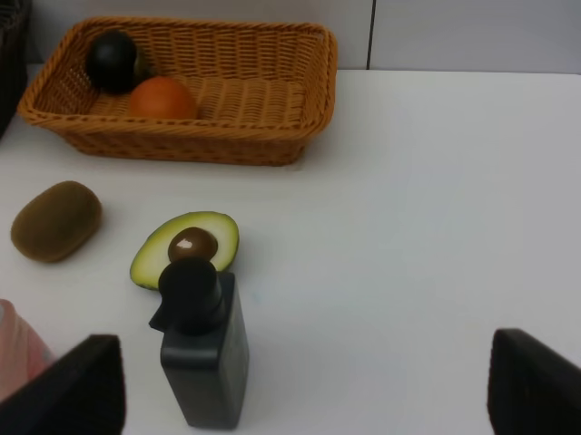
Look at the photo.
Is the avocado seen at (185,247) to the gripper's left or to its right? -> Left.
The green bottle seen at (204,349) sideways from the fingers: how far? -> Left 5.1 centimetres.
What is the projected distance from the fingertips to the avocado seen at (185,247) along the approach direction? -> ~28.9 centimetres.
